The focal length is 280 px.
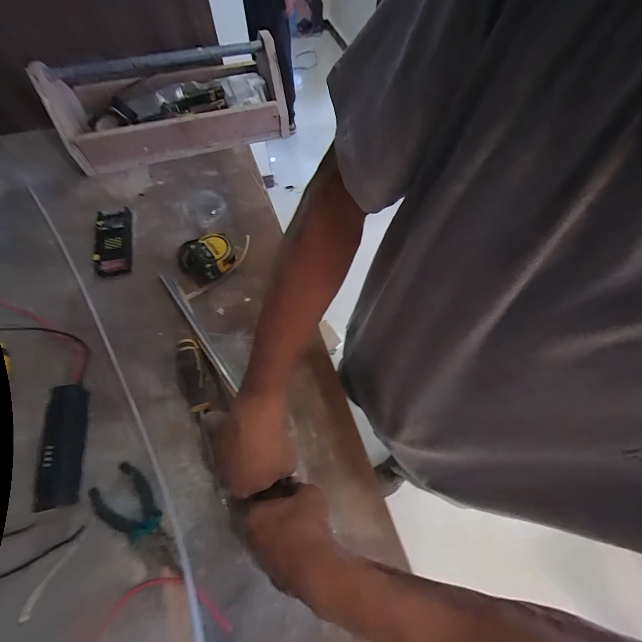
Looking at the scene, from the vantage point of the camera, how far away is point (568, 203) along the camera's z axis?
0.140 metres

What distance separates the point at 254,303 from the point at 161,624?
0.407 metres

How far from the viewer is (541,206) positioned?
0.149m

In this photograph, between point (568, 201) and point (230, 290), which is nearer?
point (568, 201)

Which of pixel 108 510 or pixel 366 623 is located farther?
pixel 108 510

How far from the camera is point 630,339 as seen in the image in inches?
5.42

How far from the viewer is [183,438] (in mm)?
383

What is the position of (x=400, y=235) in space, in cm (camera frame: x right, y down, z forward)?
(7.7, -8.3, 27.1)

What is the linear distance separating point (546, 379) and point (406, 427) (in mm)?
238

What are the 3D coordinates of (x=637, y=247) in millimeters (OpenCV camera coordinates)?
(144, -33, 128)

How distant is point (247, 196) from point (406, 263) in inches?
17.65

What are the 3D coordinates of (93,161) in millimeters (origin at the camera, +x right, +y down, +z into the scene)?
(-463, -326, 574)

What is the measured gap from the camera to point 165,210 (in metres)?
0.562

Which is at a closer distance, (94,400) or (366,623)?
(366,623)

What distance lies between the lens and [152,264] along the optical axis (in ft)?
1.671

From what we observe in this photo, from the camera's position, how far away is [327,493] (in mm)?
361

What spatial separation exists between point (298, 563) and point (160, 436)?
0.246 m

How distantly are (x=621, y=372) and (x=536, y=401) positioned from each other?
57mm

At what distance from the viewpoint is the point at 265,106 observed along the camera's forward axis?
22.94 inches

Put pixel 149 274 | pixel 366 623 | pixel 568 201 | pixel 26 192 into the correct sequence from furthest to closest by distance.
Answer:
pixel 26 192
pixel 149 274
pixel 366 623
pixel 568 201

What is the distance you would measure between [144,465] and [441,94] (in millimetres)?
487

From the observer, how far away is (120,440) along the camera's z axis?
37.8 cm

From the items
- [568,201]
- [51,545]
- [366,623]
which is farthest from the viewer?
[51,545]
